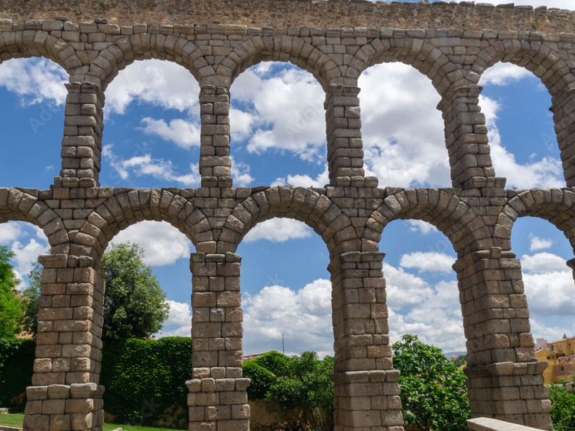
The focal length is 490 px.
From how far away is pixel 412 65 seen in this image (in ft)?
46.3

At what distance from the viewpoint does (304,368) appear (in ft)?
69.3

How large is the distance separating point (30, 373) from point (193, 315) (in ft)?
38.1

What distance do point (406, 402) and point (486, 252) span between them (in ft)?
21.8

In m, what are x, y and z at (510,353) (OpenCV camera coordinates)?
(5.04, 3.13, 11.22)

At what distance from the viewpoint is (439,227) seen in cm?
1323

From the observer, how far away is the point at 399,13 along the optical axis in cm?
1403

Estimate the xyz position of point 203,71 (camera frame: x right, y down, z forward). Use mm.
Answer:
(-2176, -3733, 12780)

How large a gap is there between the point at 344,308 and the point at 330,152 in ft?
13.8

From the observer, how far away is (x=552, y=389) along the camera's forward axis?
19544 mm

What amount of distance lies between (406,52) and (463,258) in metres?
5.81

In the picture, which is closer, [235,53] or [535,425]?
[535,425]

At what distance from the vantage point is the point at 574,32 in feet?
47.7

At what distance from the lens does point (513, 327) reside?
37.6 feet

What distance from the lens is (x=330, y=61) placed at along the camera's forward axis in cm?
1321

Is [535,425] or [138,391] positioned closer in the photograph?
[535,425]

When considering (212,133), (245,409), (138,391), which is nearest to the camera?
(245,409)

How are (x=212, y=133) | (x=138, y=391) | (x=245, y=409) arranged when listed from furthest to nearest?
(x=138, y=391), (x=212, y=133), (x=245, y=409)

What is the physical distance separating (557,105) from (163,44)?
11068mm

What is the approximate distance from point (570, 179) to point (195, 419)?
460 inches

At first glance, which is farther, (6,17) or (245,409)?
(6,17)

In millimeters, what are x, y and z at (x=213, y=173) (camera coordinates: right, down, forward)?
(-1794, -1014, 11933)

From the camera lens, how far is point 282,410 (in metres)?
20.4
